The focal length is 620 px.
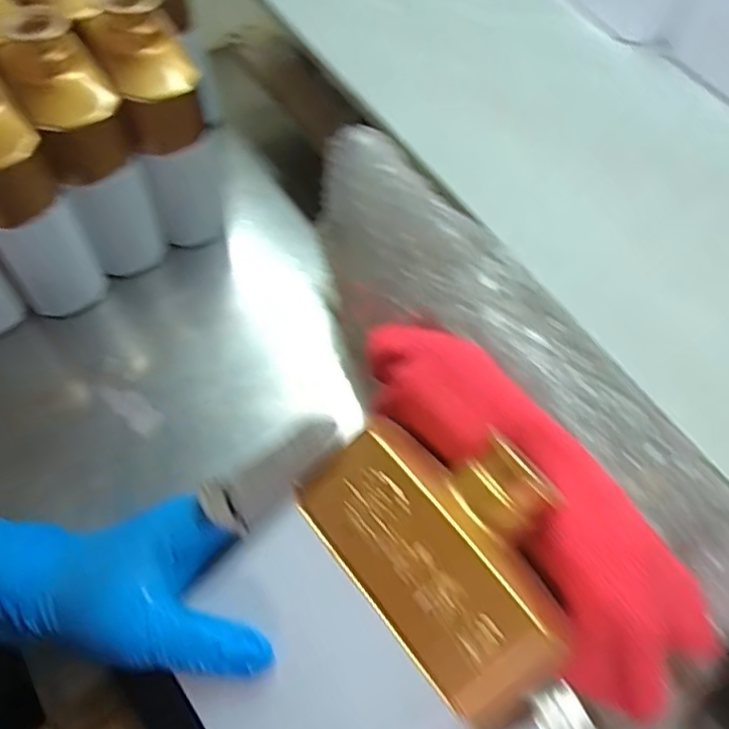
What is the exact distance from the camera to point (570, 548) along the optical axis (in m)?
0.245

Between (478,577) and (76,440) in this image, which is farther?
(76,440)

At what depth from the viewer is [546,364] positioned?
11.61 inches

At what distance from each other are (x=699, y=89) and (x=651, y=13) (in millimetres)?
61

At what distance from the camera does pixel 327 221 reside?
435 mm

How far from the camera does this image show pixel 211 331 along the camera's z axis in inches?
17.63

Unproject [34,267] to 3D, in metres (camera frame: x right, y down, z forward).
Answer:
(-0.221, -0.065, 0.408)

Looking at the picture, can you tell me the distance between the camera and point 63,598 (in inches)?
10.35

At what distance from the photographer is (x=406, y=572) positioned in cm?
23.6

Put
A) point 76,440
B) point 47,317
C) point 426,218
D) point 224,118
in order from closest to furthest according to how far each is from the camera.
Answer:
point 426,218
point 76,440
point 47,317
point 224,118

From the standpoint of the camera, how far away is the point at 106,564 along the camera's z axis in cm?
26.7

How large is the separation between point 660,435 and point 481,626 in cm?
12.3

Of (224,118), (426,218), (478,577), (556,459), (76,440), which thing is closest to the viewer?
(478,577)

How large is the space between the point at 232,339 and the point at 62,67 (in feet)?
0.669

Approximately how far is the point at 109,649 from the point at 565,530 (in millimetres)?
186

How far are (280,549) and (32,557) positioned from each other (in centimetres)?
11.8

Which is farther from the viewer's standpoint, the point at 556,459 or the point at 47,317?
the point at 47,317

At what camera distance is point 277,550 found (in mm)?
259

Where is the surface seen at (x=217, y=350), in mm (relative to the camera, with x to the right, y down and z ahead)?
(-105, -11, 442)

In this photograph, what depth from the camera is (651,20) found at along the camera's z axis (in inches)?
16.68

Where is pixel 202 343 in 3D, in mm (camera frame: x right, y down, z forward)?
(-117, -16, 445)

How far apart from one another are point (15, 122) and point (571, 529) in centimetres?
37.0

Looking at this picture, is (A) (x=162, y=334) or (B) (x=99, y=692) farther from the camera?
(A) (x=162, y=334)
